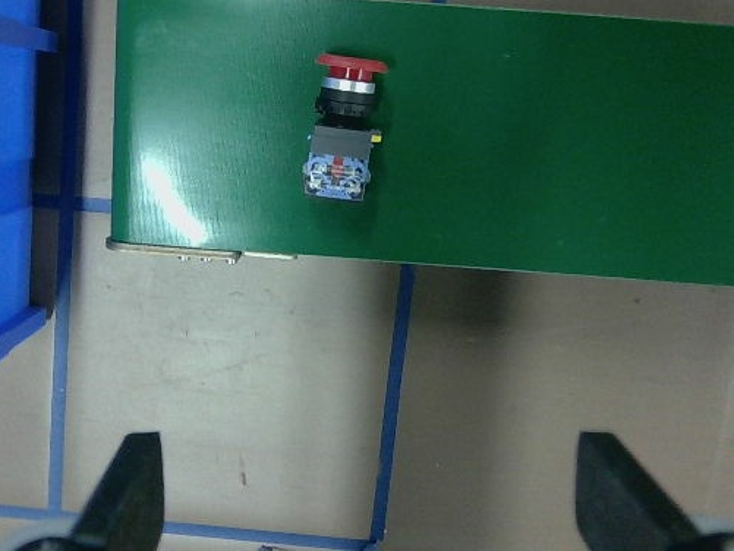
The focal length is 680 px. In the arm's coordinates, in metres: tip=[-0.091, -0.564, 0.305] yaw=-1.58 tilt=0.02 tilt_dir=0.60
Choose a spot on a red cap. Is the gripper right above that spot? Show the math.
Red cap: pixel (343, 68)
Where the gripper would land: (353, 261)
Offset right in the image ≈ -0.004 m
Offset up in the image ≈ 0.112 m
Image right, in the arm's axes = (cos(yaw), sin(yaw)) = (cos(-1.58), sin(-1.58)) = (-0.009, -1.000)
Image up, in the arm's axes = (-sin(yaw), cos(yaw)) = (1.000, -0.009)
Move = offset right × image right + offset up × image up = -0.004 × (-0.009, -1.000) + 0.112 × (1.000, -0.009) = (0.112, 0.003) m
Goal = tip + move = (-0.091, -0.564) + (0.112, 0.003) = (0.021, -0.561) m
Length of the move = √(0.112² + 0.003²) = 0.112 m
Lined up (within 0.02 m)? 0.112 ≥ 0.02, so no
